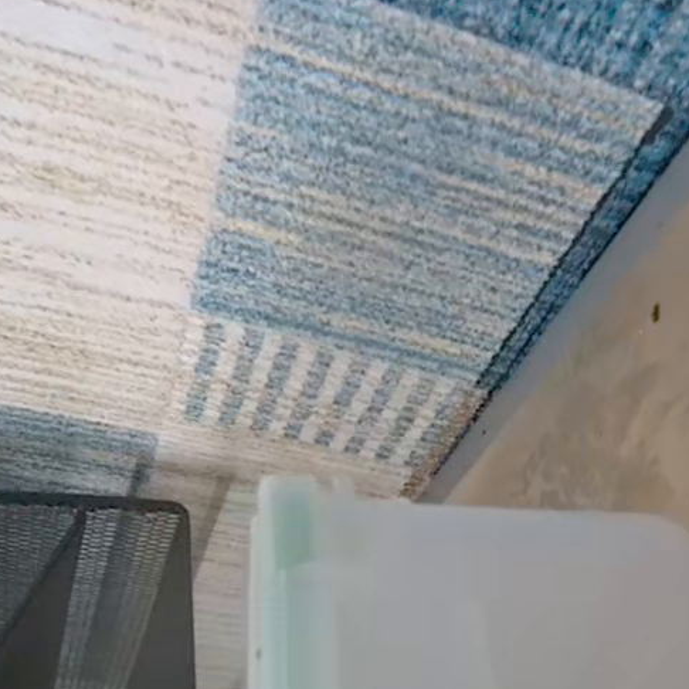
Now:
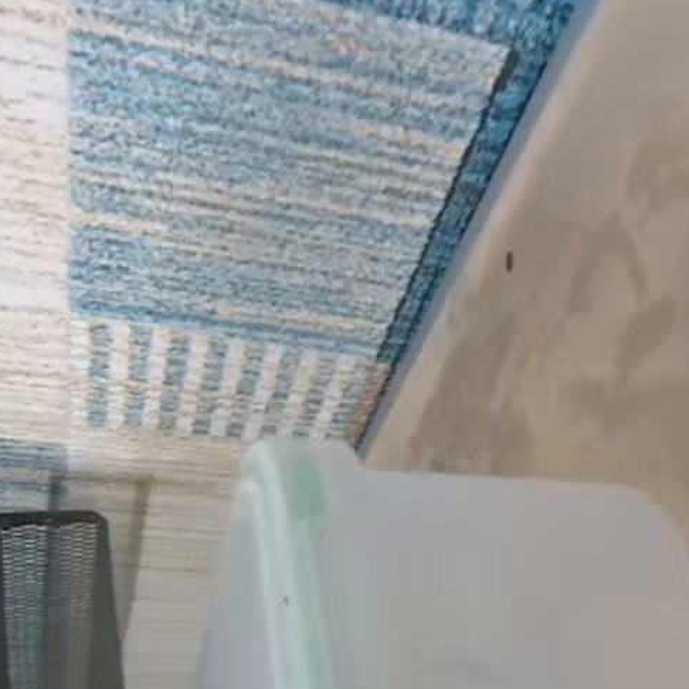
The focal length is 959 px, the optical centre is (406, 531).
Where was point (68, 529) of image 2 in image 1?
[151, 517]
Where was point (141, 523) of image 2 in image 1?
[215, 518]
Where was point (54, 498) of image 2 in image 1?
[136, 484]
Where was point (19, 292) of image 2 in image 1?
[145, 285]
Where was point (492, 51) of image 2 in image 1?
[647, 106]
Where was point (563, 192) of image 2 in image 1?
out of view
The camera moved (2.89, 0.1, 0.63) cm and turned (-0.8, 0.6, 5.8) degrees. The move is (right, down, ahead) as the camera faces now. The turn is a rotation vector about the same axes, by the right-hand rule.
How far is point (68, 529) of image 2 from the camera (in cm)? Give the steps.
In image 1: (151, 517)
Lens distortion: small
With the camera's turn undone = (151, 517) rotated by (0.8, -0.6, -5.8) degrees = (139, 530)
Shift in x = 139 − 68 = 71 px
Pixels from centre = 139 − 406 = -267 px
Depth = (focal length × move right − pixels from centre × move ahead) ÷ shift = (959 × 2.89 − (-267) × 0.63) ÷ 71 = (2771.51 − (-168.21)) ÷ 71 = 2939.72 ÷ 71 = 41.4 cm
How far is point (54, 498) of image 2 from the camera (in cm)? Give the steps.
In image 1: (136, 484)
Lens distortion: small
With the camera's turn undone = (136, 484) rotated by (0.8, -0.6, -5.8) degrees = (121, 499)
Shift in x = 121 − 54 = 67 px
Pixels from centre = 121 − 406 = -285 px
Depth = (focal length × move right − pixels from centre × move ahead) ÷ shift = (959 × 2.89 − (-285) × 0.63) ÷ 67 = (2771.51 − (-179.55)) ÷ 67 = 2951.06 ÷ 67 = 44.0 cm
